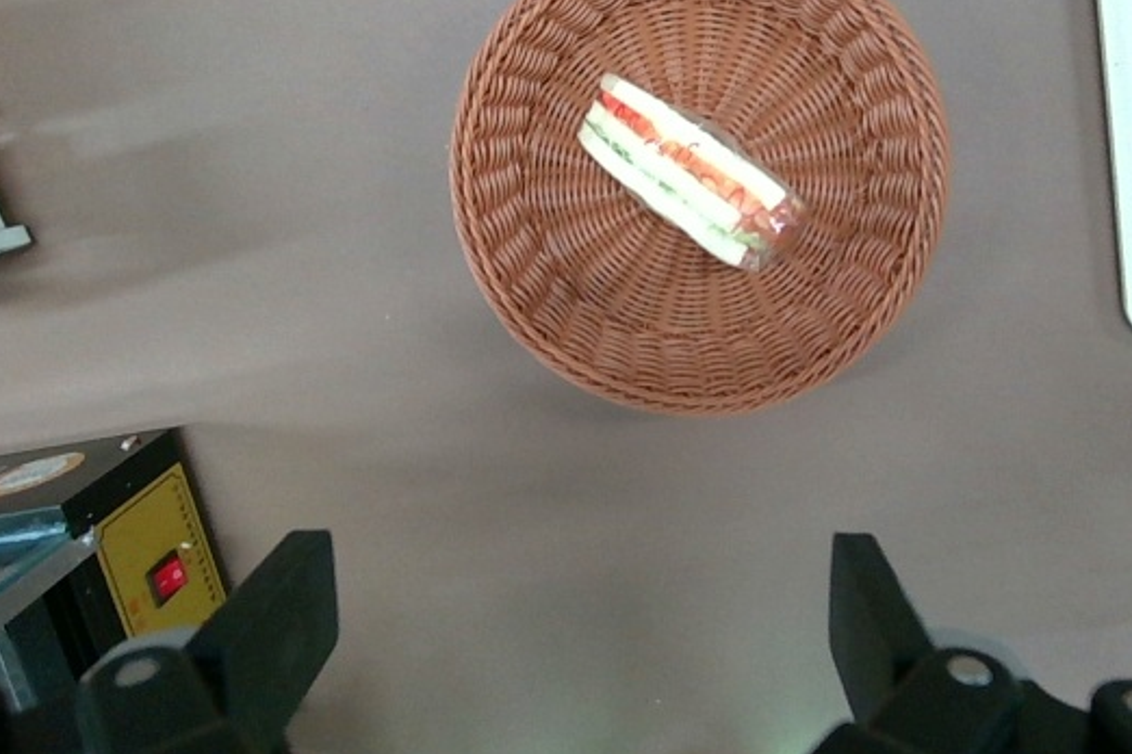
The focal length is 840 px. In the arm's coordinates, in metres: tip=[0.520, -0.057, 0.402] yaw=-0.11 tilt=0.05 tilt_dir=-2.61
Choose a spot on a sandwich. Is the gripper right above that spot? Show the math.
Sandwich: at (688, 170)
Where the gripper would land: (654, 238)
Error right in the picture ~ 0.022 m
Error up in the picture ~ 0.051 m
Picture right, in the arm's axes = (cos(yaw), sin(yaw)) = (cos(-0.11), sin(-0.11)) = (0.994, -0.110)
Picture up, in the arm's axes = (-sin(yaw), cos(yaw)) = (0.110, 0.994)
Move = error right * picture right + error up * picture up = 0.022 * (0.994, -0.110) + 0.051 * (0.110, 0.994) = (0.027, 0.048) m
New position = tip + move = (0.520, -0.057) + (0.027, 0.048) = (0.547, -0.009) m
Length of the move = sqrt(0.027**2 + 0.048**2) = 0.055 m
Lined up (within 0.02 m)? 0.055 >= 0.02, so no
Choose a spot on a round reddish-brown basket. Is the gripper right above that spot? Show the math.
Round reddish-brown basket: at (541, 243)
Where the gripper would land: (654, 238)
Error right in the picture ~ -0.074 m
Error up in the picture ~ -0.002 m
Picture right, in the arm's axes = (cos(yaw), sin(yaw)) = (cos(-0.11), sin(-0.11)) = (0.994, -0.110)
Picture up, in the arm's axes = (-sin(yaw), cos(yaw)) = (0.110, 0.994)
Move = error right * picture right + error up * picture up = -0.074 * (0.994, -0.110) + (-0.002) * (0.110, 0.994) = (-0.074, 0.006) m
New position = tip + move = (0.520, -0.057) + (-0.074, 0.006) = (0.446, -0.051) m
Length of the move = sqrt((-0.074)**2 + 0.006**2) = 0.074 m
Lined up (within 0.02 m)? 0.074 >= 0.02, so no
